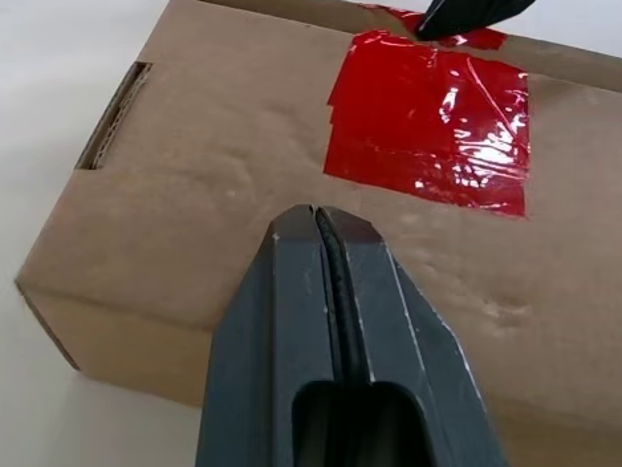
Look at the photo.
(1) For the box seen at (569, 301) to reach the red tape, which vertical direction in the image does it need to move?
Solution: up
(2) Is the red tape wider than a width of 3 cm? Yes or no?
Solution: yes
(3) Which way sideways should the red tape move so that it sits halfway across the photo horizontally?
Solution: left
